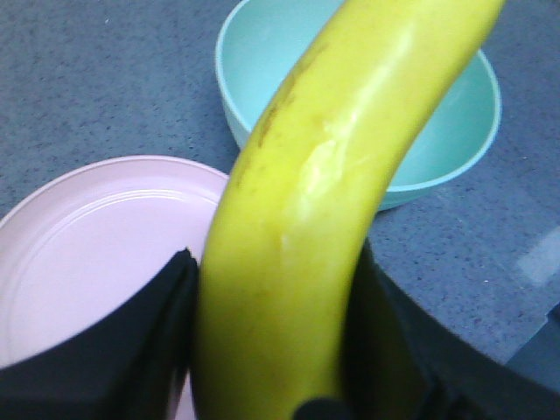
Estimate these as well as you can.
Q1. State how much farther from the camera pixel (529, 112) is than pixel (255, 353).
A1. 34.9 centimeters

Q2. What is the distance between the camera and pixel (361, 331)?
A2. 10.2 centimeters

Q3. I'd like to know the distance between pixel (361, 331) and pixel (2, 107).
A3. 36.3 centimeters

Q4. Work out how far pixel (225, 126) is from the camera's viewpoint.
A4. 37.6 centimeters

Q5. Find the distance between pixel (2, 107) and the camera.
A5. 35.0 centimeters

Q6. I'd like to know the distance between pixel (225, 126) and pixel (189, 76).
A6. 6.6 centimeters

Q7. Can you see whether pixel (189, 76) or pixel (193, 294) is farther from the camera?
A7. pixel (189, 76)

